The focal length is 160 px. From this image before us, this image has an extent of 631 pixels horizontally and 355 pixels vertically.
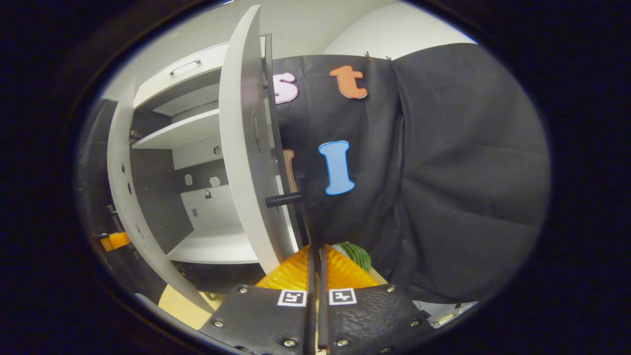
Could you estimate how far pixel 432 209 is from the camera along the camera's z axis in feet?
2.17

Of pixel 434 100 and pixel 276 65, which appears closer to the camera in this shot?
pixel 434 100

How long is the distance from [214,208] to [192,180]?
0.15 metres

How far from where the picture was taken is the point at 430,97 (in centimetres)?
55.1

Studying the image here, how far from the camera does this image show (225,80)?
7.6cm

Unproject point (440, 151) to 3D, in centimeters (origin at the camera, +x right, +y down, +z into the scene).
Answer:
(59.2, -16.2, 57.5)

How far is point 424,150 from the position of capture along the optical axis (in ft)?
2.15

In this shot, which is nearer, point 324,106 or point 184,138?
point 184,138

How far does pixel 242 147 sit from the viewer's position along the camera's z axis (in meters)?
0.09

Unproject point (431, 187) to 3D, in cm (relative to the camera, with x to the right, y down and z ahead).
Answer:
(58.6, 3.5, 65.7)

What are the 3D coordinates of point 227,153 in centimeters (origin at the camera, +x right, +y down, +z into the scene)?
(-5.8, -2.1, 8.9)

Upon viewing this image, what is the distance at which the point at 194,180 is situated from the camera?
1.548ft

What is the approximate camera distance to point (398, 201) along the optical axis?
84.9cm

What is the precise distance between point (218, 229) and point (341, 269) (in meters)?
0.61

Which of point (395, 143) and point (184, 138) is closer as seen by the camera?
point (184, 138)

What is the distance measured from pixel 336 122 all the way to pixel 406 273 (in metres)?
1.30

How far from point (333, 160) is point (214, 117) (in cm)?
58.1

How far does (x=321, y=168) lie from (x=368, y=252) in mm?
710

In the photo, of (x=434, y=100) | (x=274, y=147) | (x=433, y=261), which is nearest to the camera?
(x=274, y=147)

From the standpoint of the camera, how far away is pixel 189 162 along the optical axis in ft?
1.49

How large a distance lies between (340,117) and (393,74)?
0.53 meters

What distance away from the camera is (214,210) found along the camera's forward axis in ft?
1.69

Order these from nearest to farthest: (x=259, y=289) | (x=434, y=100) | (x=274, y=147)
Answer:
(x=259, y=289) < (x=274, y=147) < (x=434, y=100)
